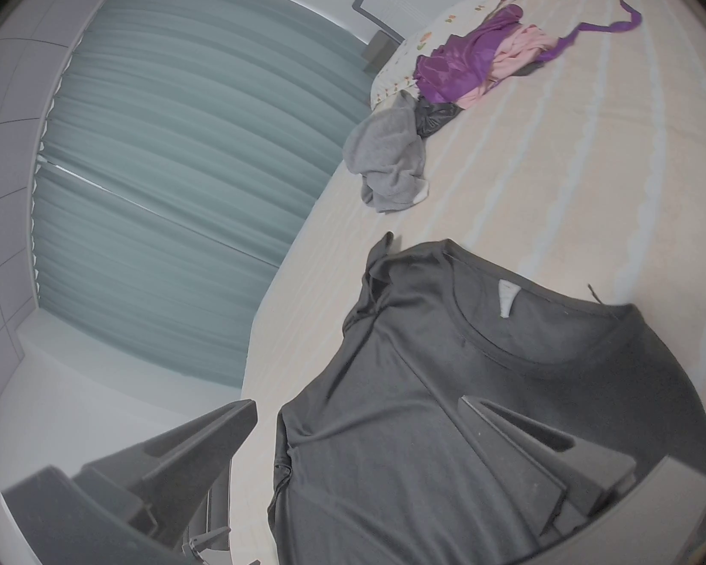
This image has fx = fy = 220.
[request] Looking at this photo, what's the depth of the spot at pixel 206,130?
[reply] 109.0 cm
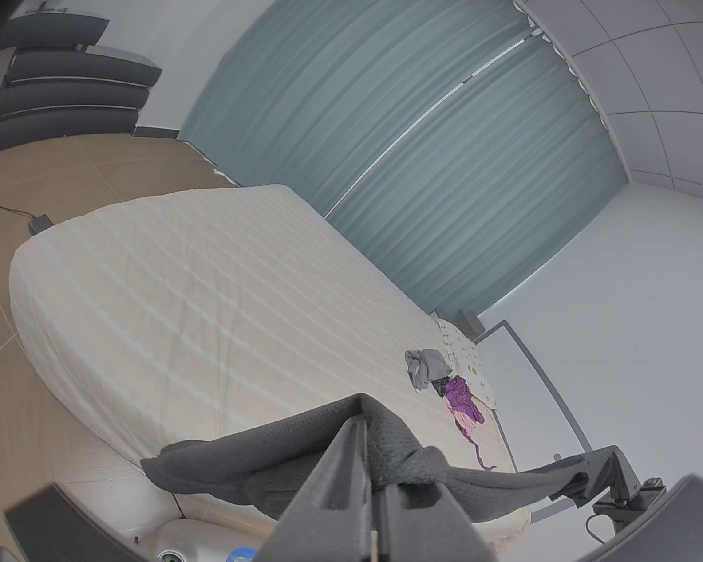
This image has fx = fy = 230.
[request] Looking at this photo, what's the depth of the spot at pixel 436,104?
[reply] 141.3 cm
